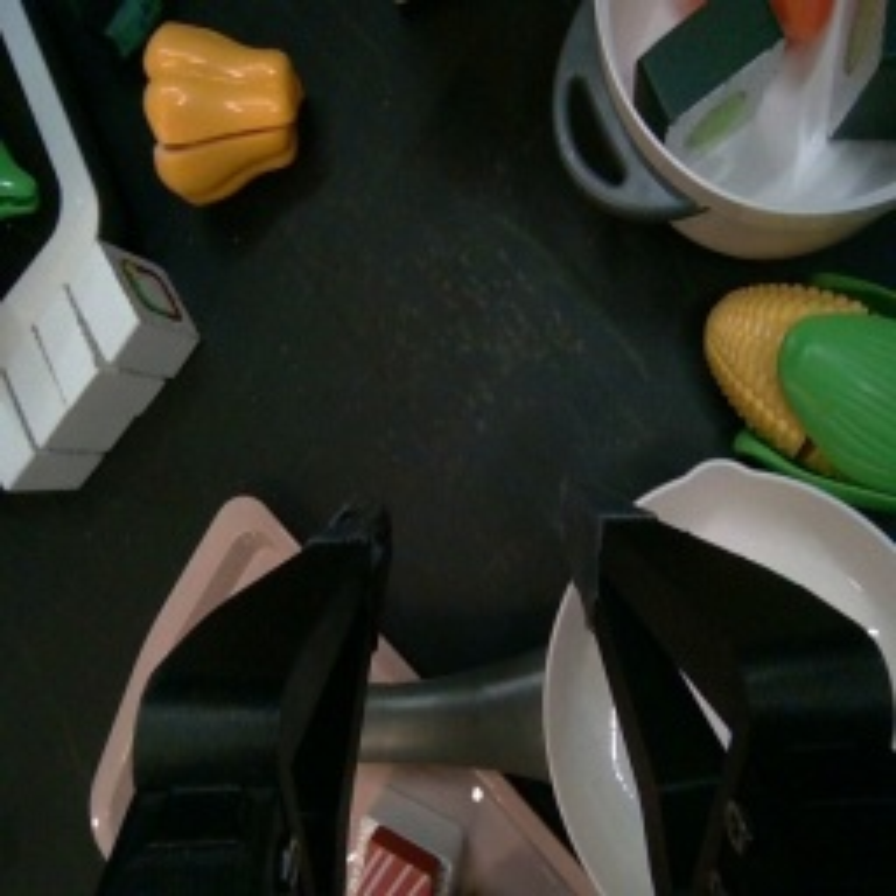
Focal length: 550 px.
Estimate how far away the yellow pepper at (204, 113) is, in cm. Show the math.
Physical span ≈ 6.2 cm
Opposite edges: (145, 113), (295, 113)
Span in the image = 295 - 145 = 150 px
Distance = focal length * physical span / span in the image = 550 * 6.2 / 150 = 22.7 cm
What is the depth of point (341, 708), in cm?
11.4
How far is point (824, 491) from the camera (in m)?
0.160
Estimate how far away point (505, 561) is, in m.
0.217
